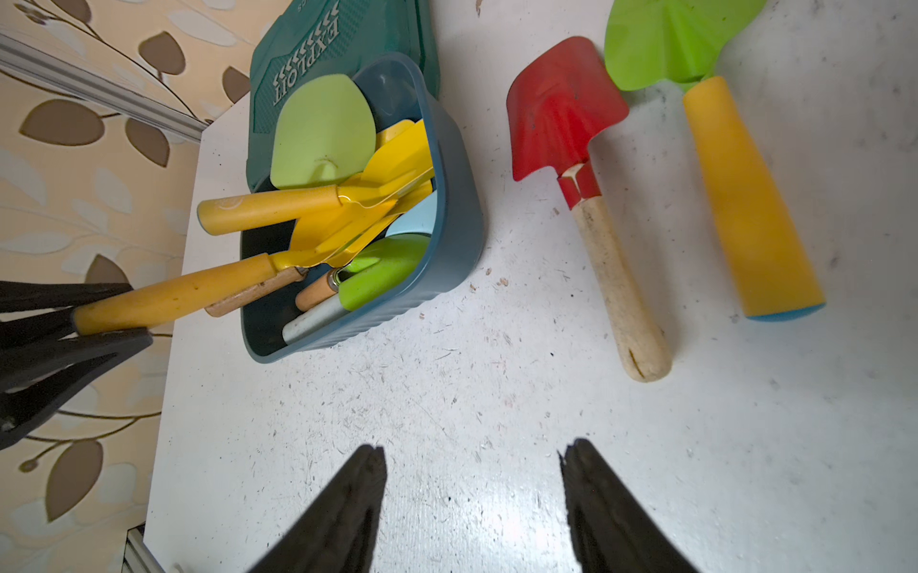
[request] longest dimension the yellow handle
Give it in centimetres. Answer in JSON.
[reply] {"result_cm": 10.0}
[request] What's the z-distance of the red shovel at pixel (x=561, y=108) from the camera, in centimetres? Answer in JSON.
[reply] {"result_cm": 18.5}
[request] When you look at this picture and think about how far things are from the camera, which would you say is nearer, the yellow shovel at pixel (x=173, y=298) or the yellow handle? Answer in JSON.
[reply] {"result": "yellow handle"}
